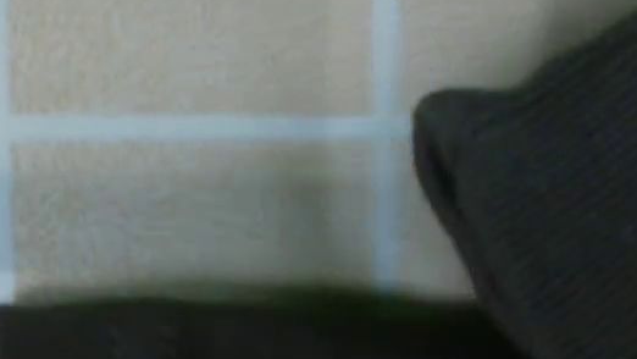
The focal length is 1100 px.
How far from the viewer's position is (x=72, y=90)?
13.5 centimetres

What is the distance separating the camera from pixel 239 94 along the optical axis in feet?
0.462

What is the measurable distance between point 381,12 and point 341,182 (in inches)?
0.92

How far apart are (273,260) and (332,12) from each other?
3.3 cm

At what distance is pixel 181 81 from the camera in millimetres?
139

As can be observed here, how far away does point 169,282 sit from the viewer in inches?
5.26

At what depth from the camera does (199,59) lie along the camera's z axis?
0.458 ft

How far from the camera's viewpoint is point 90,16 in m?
0.136

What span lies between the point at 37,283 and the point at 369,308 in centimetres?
4.2

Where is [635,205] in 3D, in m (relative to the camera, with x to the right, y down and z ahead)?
(0.034, 0.003, 0.122)

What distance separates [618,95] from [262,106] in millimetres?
43

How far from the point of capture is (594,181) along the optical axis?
0.123 metres

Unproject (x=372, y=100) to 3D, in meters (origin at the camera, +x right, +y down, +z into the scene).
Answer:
(0.007, -0.010, 0.145)

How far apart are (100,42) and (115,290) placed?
3.1 cm

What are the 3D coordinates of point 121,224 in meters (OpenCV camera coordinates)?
(-0.024, 0.005, 0.133)

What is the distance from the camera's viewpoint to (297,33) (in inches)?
5.65

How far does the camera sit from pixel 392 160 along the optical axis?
14.3cm
